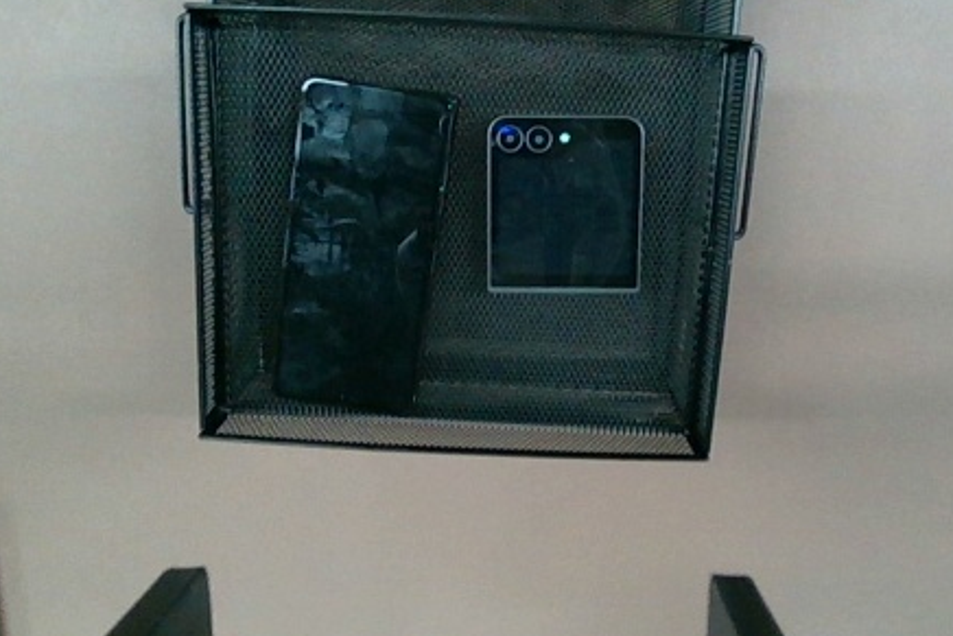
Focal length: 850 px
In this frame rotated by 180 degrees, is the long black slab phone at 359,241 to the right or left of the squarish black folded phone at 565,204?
right
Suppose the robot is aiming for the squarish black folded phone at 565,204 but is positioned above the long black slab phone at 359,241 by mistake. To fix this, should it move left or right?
right
